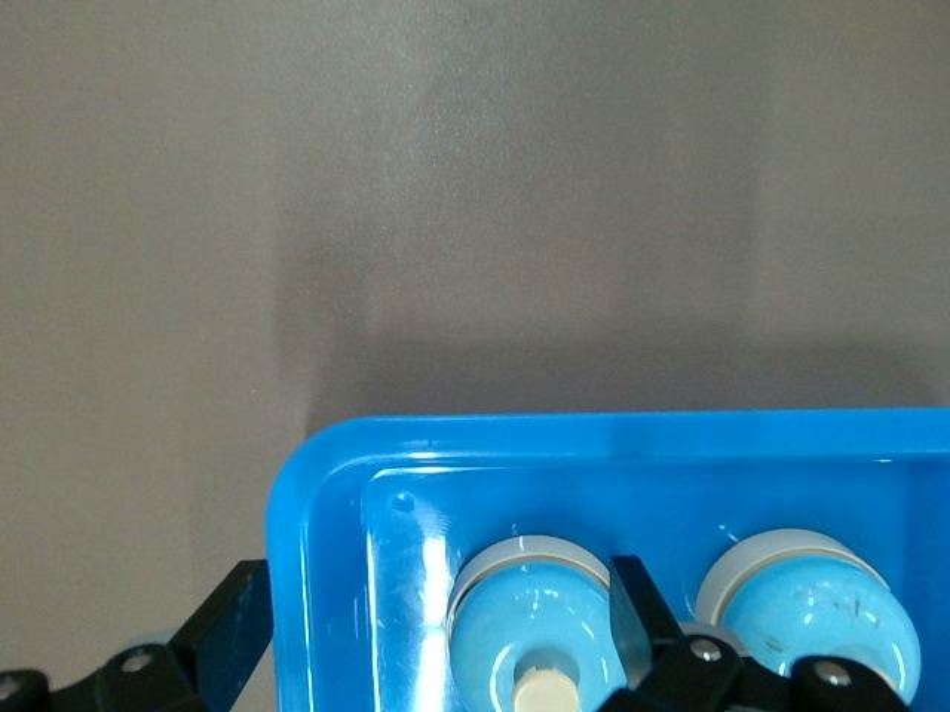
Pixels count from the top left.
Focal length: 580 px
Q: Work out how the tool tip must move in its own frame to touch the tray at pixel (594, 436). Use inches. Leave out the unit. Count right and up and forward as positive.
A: (1.8, 1.4, 0.4)
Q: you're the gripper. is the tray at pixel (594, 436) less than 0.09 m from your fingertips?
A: yes
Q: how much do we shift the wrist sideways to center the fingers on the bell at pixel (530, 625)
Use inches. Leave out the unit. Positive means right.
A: 1.1
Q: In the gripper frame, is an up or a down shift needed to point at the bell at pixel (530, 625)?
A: down
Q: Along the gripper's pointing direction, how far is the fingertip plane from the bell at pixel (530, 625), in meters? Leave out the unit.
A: 0.006
